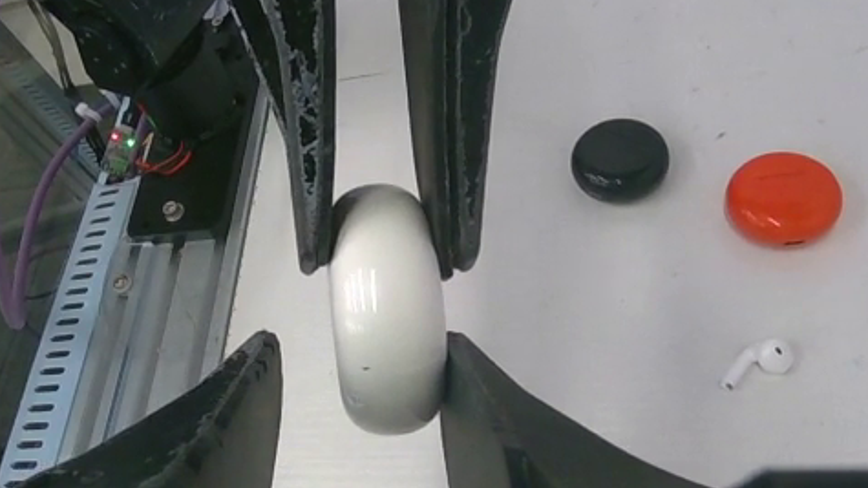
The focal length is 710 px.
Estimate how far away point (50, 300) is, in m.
0.465
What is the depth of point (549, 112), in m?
0.418
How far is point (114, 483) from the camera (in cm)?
7.2
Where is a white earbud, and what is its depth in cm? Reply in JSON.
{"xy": [772, 357], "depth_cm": 30.7}
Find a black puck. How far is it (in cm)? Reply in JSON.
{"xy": [622, 156], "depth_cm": 36.7}
